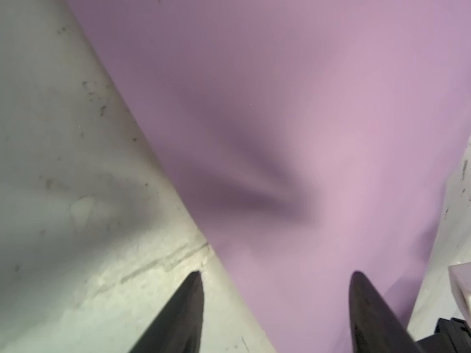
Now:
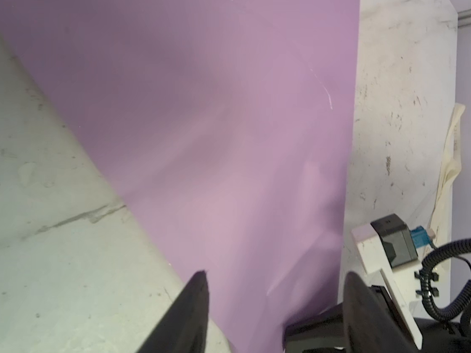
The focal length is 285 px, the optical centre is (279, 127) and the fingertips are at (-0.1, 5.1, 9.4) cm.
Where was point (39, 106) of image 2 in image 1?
[102, 110]
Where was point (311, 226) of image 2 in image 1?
[404, 257]
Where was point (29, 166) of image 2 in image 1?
[86, 202]
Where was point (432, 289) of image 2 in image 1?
out of view
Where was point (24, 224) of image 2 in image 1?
[79, 285]
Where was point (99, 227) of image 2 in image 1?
[174, 276]
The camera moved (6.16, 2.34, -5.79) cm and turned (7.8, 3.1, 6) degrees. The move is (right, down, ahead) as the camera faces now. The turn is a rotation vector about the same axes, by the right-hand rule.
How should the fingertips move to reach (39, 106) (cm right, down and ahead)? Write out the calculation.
Match in image 1: (102, 110)
Lens distortion: small
Corrected for the turn = (102, 110) rotated by (-7.8, -3.1, -6) degrees = (80, 169)
Disparity in y = 169 − 106 = 63 px
Pixels from centre = 169 − 127 = 42 px
Depth = (focal length × move down − pixels from centre × move ahead) / disparity = (285 × 2.34 − 42 × (-5.79)) / 63 = (666.9 − (-243.18)) / 63 = 910.08 / 63 = 14.4 cm
Right of the camera = (x − centre x) × depth / focal length = (39 − 279) × 14.4 / 285 = -12.1 cm
Down from the camera = (y − centre y) × depth / focal length = (106 − 127) × 14.4 / 285 = -1.1 cm
Offset = (right, down, depth) − fingertips = (-12.1, -1.1, 14.4) − (-0.1, 5.1, 9.4) = (-12.0, -6.2, 5.0) cm
Between the fingers? no
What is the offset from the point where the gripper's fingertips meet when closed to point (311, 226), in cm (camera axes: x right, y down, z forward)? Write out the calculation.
Match in image 1: (404, 257)
Lens distortion: small
Corrected for the turn = (404, 257) rotated by (-7.8, -3.1, -6) degrees = (410, 289)
Disparity in x = 410 − 311 = 99 px
Pixels from centre = 410 − 279 = 131 px
Depth = (focal length × move right − pixels from centre × move ahead) / disparity = (285 × 6.16 − 131 × (-5.79)) / 99 = (1755.6 − (-758.49)) / 99 = 2514.09 / 99 = 25.4 cm
Right of the camera ≈ 2.9 cm
Down from the camera ≈ 8.3 cm
Offset = (right, down, depth) − fingertips = (2.9, 8.3, 25.4) − (-0.1, 5.1, 9.4) = (3.0, 3.2, 16.0) cm
Between the fingers? no
